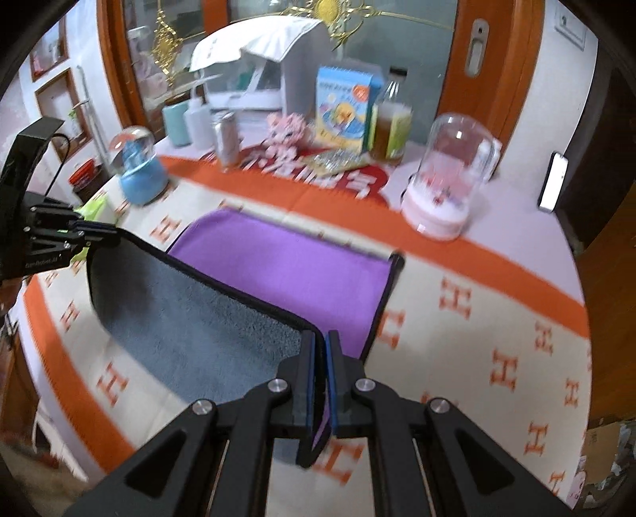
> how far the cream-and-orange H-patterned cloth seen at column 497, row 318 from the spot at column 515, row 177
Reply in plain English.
I'd say 444 mm.
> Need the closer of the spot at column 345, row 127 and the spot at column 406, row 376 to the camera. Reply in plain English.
The closer one is the spot at column 406, row 376.
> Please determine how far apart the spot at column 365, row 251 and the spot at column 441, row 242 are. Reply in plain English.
Roughly 122 mm.
